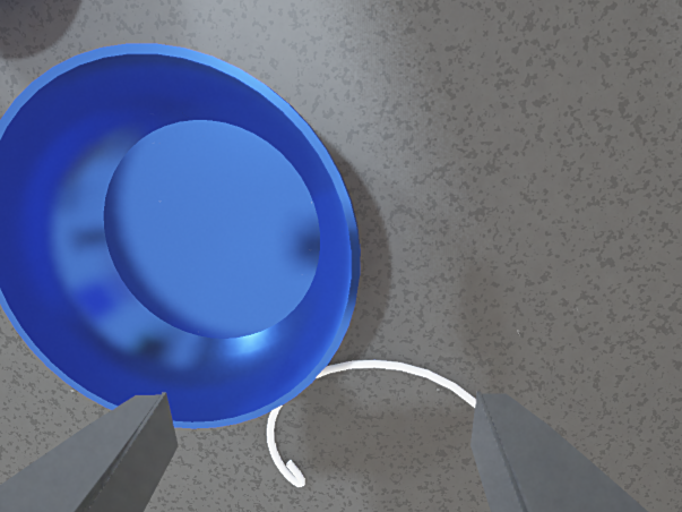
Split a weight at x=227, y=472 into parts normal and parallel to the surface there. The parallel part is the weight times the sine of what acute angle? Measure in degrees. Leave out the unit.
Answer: 0
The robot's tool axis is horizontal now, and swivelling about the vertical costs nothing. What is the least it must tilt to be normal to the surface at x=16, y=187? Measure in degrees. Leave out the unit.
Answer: 11
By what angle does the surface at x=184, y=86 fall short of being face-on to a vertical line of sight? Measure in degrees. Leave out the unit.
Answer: 59
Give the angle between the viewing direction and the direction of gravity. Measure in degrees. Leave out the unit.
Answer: 16
